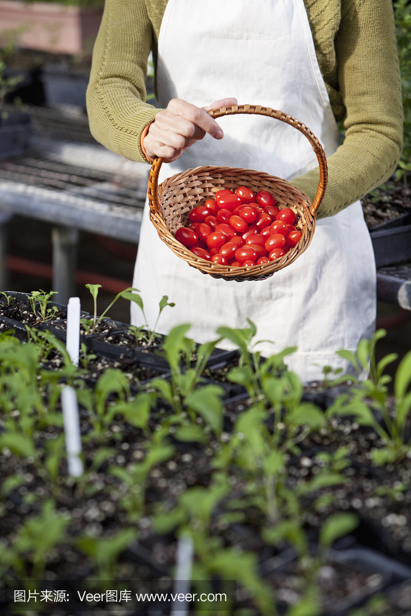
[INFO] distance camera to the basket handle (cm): 131
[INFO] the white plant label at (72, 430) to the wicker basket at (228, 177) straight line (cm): 69
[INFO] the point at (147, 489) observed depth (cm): 101
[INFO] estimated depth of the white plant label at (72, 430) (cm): 100
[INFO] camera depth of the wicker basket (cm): 158
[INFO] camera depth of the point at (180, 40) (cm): 158
